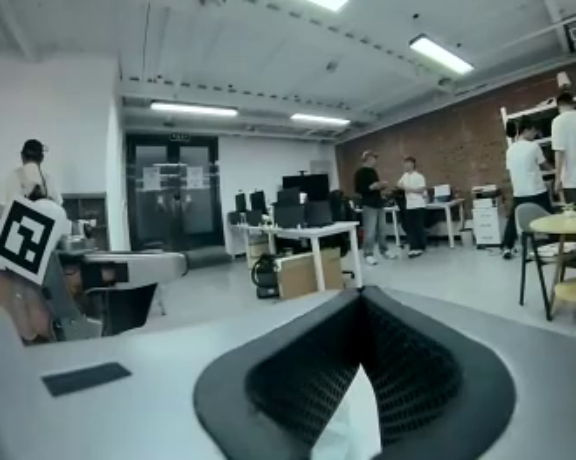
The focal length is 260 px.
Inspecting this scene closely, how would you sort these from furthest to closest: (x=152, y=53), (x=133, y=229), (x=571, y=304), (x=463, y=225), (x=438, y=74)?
(x=133, y=229) → (x=463, y=225) → (x=438, y=74) → (x=152, y=53) → (x=571, y=304)

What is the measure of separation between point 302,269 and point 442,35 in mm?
3156

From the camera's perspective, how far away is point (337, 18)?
81.81 inches

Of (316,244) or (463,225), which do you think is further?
(463,225)

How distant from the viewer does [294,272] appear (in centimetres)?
270.7

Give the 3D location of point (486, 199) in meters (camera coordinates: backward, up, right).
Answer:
(-3.155, 0.315, 2.845)

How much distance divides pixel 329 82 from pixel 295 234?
8.173 ft

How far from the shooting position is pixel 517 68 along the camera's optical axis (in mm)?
2493

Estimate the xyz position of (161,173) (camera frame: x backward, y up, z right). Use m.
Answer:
(-5.255, 1.022, -2.565)

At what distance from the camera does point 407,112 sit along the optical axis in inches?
176.08

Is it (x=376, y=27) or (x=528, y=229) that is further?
(x=376, y=27)

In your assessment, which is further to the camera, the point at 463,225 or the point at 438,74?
the point at 463,225

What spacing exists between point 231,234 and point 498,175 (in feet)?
17.106

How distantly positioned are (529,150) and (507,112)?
55.57 inches

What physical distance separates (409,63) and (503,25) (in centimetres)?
139.7

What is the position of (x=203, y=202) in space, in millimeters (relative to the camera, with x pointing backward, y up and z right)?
(-5641, 515, -1765)

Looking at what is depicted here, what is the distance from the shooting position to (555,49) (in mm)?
1891

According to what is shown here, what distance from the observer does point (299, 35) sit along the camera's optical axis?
2.202m

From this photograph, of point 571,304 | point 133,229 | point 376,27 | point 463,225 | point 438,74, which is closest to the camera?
point 571,304

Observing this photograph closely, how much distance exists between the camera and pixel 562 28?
1.372 metres

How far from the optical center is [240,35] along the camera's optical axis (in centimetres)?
241.9

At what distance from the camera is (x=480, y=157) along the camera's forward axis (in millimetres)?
3456

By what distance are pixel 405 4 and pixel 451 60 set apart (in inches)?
35.42
